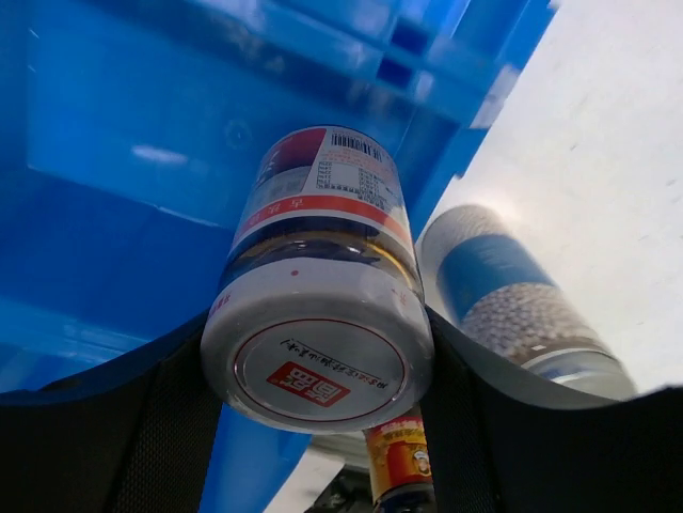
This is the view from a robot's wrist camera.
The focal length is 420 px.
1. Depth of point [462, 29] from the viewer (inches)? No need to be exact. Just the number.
9
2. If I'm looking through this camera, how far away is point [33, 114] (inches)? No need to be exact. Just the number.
9
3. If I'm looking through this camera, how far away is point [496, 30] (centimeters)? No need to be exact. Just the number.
19
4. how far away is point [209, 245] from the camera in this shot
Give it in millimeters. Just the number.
255
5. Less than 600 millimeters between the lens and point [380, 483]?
yes
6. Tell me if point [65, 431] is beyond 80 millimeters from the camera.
no
